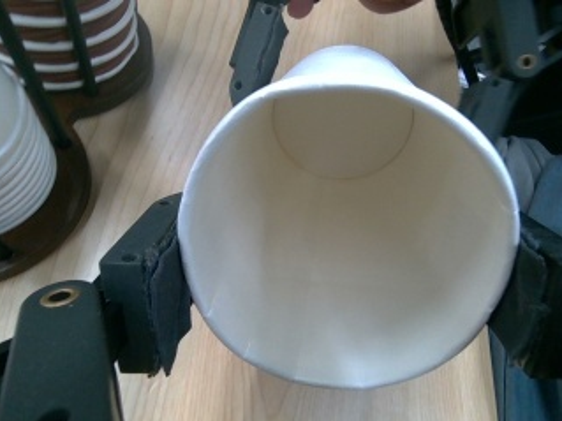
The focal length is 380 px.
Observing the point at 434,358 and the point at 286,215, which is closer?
the point at 434,358

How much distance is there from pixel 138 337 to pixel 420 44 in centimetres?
34.4

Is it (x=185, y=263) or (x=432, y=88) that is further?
(x=432, y=88)

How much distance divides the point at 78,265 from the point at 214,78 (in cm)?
14.9

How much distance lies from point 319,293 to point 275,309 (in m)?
0.013

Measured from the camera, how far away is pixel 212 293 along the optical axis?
8.4 centimetres

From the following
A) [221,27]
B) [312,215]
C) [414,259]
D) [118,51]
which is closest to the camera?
[414,259]

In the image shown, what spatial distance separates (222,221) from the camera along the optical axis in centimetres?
9.1

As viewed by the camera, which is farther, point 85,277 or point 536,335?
point 85,277

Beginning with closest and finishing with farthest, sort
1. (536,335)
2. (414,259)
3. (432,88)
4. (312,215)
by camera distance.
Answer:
1. (536,335)
2. (414,259)
3. (312,215)
4. (432,88)

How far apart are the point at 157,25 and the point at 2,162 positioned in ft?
0.549

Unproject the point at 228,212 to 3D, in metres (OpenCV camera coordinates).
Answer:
(-0.013, 0.000, 0.092)

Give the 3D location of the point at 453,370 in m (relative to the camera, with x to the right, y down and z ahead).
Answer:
(0.097, 0.090, 0.212)

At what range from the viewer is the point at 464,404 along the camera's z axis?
20.5 centimetres

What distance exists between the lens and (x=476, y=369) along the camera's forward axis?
0.215 metres

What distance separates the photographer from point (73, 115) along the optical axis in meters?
0.220

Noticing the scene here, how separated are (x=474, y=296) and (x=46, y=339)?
3.10 inches

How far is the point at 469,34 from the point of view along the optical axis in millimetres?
128

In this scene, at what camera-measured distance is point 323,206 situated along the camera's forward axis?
0.400 ft

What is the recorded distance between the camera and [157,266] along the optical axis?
0.072 m

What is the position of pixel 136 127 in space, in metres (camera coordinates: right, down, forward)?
(-0.088, -0.050, 0.234)

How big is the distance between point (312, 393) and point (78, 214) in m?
0.150

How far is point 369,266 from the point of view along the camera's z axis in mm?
102
